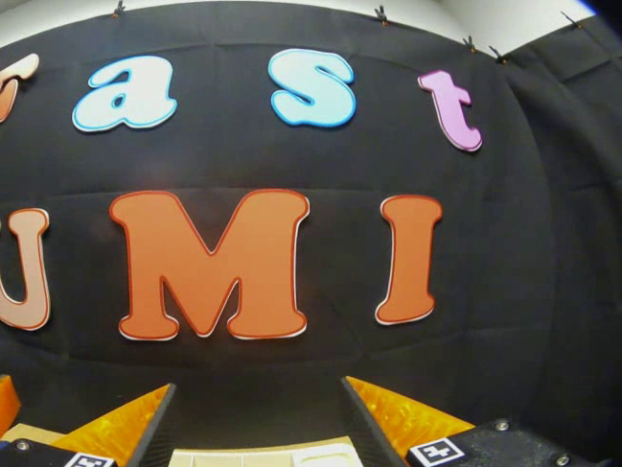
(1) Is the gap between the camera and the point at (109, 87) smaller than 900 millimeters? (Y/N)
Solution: Y
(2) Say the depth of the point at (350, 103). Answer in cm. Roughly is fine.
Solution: 61 centimeters
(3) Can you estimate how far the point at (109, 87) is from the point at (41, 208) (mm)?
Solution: 320 millimeters
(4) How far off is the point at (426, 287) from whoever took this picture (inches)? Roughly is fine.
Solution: 24 inches
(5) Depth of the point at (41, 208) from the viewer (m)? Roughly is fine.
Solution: 0.43 meters
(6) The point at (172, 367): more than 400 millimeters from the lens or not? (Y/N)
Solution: Y
